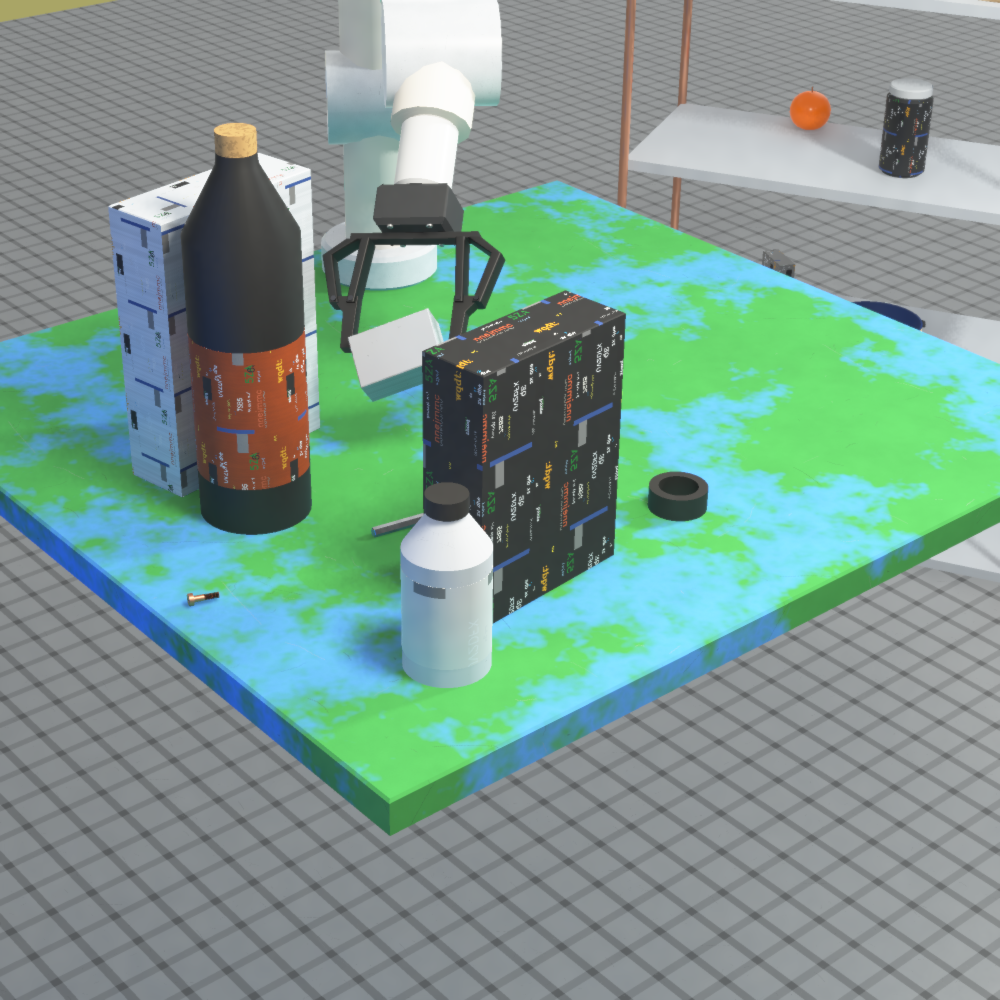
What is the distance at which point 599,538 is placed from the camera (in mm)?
1450

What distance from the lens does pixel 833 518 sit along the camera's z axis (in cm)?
152.7

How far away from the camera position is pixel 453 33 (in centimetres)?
159.5

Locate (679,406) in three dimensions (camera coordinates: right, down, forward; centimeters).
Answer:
(15.8, -8.2, 169.5)

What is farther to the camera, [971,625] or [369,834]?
[971,625]

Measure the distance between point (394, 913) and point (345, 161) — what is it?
1.062 meters

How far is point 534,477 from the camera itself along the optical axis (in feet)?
4.468

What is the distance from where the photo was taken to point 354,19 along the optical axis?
1.814 metres

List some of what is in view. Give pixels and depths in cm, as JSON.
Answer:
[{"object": "box", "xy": [531, 438], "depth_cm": 134.3}]

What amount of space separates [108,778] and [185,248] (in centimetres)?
149.0

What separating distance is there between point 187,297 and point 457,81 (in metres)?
0.330

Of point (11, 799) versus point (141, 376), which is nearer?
point (141, 376)

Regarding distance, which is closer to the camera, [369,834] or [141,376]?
[141,376]

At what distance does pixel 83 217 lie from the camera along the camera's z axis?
4600 mm

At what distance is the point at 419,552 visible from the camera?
1279 mm

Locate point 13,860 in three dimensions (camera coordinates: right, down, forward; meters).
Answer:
(-0.651, 0.482, 2.577)

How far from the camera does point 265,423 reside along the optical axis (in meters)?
1.448

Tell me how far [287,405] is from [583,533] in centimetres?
24.3
